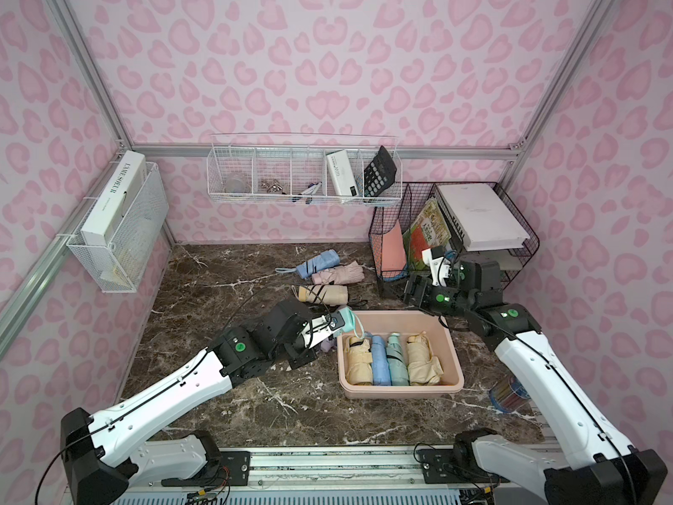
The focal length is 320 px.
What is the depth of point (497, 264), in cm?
55.4
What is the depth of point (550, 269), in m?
0.904
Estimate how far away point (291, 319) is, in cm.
52.1
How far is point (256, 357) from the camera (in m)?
0.488
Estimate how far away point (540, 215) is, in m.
0.938
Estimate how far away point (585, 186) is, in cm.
79.1
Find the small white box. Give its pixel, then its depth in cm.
(341, 167), 92.9 cm
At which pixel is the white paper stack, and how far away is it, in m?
(483, 221), 0.952 m
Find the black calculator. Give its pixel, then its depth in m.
(378, 175), 0.934 m
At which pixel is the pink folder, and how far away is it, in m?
(395, 253), 1.143 m
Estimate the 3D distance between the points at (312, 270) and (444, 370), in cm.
51.4
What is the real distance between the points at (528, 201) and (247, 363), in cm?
99.6
